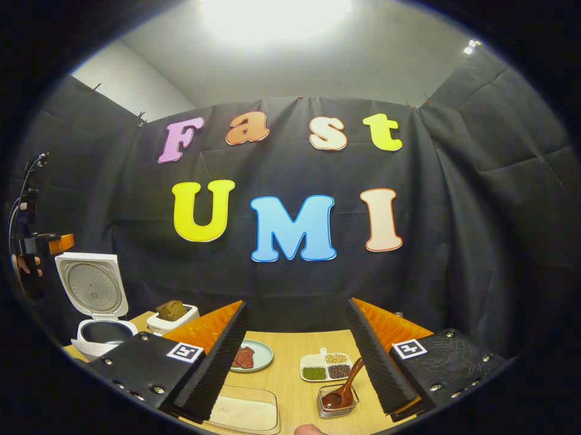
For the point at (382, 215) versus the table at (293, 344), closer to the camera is the table at (293, 344).
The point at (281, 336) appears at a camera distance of 61.0 centimetres.
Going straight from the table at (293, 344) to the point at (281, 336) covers 7.6 centimetres.
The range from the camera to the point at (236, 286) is 74.5 centimetres.
